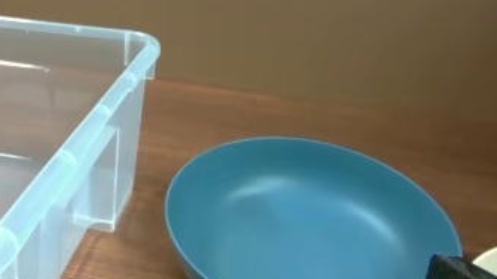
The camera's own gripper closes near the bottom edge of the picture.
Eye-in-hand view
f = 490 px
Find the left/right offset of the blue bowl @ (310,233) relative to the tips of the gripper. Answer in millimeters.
Roughly 84 mm to the right.
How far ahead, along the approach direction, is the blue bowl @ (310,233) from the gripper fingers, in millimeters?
242 mm along the approach axis.
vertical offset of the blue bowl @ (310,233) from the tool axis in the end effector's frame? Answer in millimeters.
The gripper should go 191 mm down.
